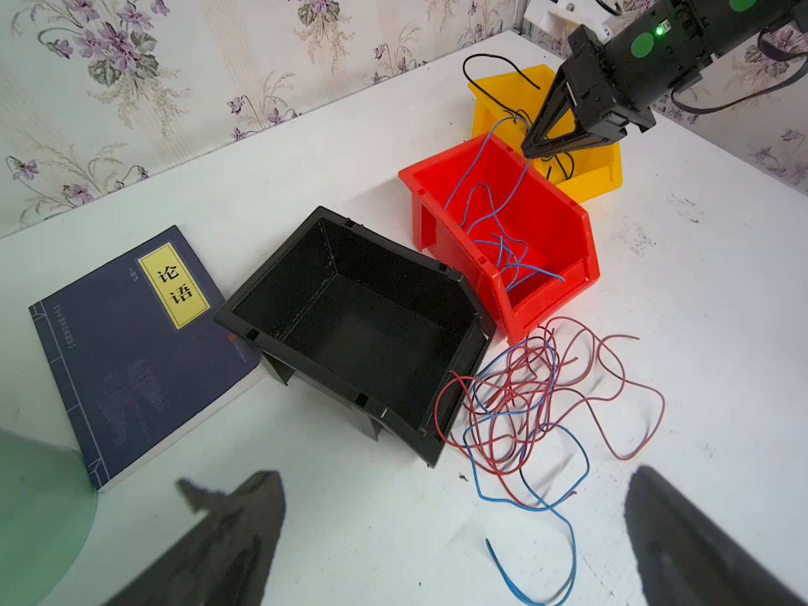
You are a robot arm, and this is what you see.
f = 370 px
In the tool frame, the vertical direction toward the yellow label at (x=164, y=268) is down.
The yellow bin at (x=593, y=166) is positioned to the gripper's right.
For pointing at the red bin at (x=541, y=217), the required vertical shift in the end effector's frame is down.
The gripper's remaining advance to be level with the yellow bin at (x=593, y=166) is 41 cm.
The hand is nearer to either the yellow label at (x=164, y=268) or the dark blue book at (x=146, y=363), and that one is the dark blue book.
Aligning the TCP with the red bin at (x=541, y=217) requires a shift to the right.
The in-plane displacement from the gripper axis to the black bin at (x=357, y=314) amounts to 9 cm to the left and 10 cm down.
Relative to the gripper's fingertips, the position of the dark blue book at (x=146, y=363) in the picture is higher.
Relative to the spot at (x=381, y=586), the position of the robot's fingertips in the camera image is higher.
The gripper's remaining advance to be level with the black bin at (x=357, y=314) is 24 cm.
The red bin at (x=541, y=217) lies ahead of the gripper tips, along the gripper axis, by 31 cm.
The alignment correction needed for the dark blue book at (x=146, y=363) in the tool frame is 26 cm to the left and 11 cm down.
